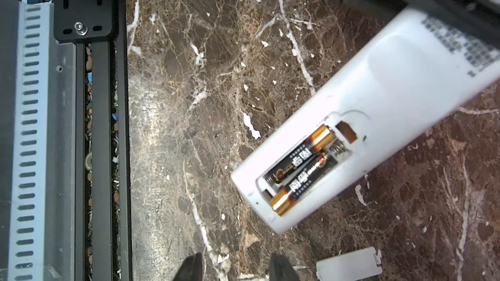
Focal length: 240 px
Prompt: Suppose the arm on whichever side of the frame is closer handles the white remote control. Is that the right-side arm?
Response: Yes

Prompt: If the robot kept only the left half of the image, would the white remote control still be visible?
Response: No

